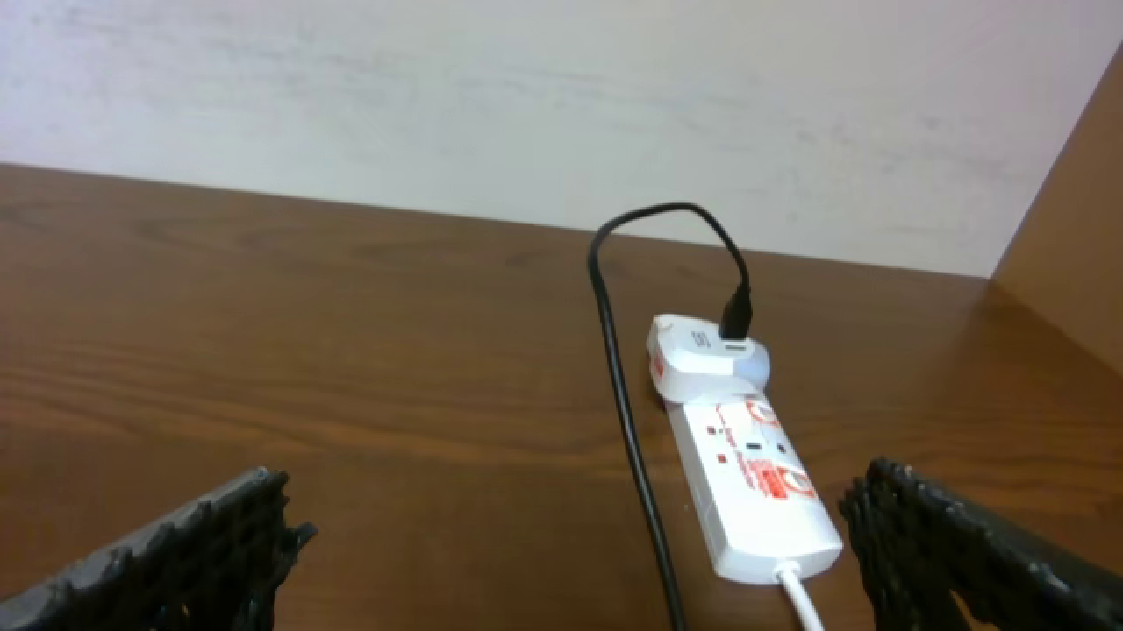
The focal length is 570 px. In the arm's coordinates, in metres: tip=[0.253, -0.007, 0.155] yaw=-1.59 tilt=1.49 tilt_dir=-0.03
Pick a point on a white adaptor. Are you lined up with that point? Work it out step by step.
White adaptor: at (769, 531)
Where the gripper would land if lowered straight down: below the image
Gap right in the image: about 0.118 m
Gap up in the image: about 0.121 m
Image right, in the arm's axes = (cos(yaw), sin(yaw)) = (cos(-1.59), sin(-1.59)) = (-0.019, -1.000)
Image up, in the arm's axes = (-sin(yaw), cos(yaw)) = (1.000, -0.019)
Move = gap right * image right + gap up * image up = 0.118 * (-0.019, -1.000) + 0.121 * (1.000, -0.019) = (0.119, -0.120) m
Target = tip + move = (0.253, -0.007) + (0.119, -0.120) = (0.372, -0.127) m
Distance to move = sqrt(0.119^2 + (-0.120)^2) = 0.169 m
Lined up (within 0.02 m)? 0.169 >= 0.02, so no
